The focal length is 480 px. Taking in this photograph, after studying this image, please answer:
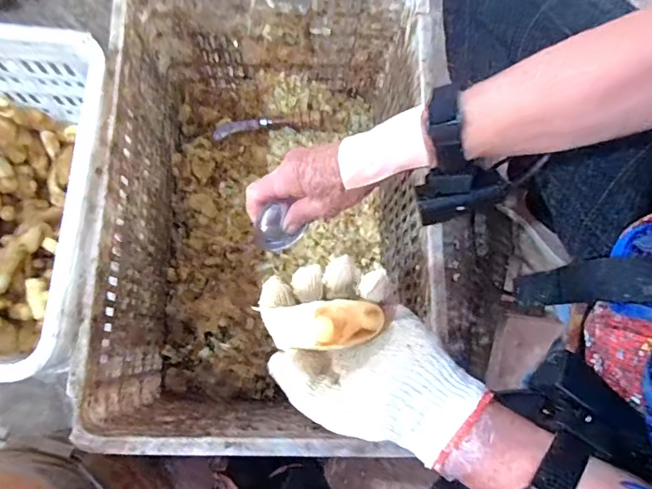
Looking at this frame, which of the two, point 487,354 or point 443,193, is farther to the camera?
point 487,354

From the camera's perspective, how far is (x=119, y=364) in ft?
1.71

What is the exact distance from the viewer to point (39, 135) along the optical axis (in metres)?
0.66

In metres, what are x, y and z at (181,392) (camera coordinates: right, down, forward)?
(-0.208, 0.211, 0.687)

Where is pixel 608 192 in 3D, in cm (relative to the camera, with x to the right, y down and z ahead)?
(24.6, -4.6, 44.0)

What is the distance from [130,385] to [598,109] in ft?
1.76

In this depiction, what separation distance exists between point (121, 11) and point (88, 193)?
0.21 meters

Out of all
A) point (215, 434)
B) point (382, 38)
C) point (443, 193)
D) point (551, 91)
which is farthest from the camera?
point (382, 38)

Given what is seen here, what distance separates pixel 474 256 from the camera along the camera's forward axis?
76.2 centimetres

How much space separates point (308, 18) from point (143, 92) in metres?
0.23

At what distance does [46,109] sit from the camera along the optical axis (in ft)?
2.11

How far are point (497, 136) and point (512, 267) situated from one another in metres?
0.43

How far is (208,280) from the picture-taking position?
0.71m

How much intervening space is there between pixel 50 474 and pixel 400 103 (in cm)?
55.2

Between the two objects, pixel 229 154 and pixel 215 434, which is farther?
pixel 229 154

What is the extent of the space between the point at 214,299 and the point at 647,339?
508 mm

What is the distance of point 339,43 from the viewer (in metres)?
0.66

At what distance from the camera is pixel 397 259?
604 millimetres

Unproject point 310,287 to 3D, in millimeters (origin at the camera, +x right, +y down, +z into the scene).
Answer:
(-12, 31, 356)

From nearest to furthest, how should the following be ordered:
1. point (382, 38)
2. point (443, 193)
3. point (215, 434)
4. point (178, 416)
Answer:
point (443, 193) < point (215, 434) < point (178, 416) < point (382, 38)

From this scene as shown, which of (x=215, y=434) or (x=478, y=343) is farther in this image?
(x=478, y=343)

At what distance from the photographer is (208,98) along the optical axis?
75.4cm

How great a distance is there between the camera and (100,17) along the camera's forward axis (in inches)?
32.76
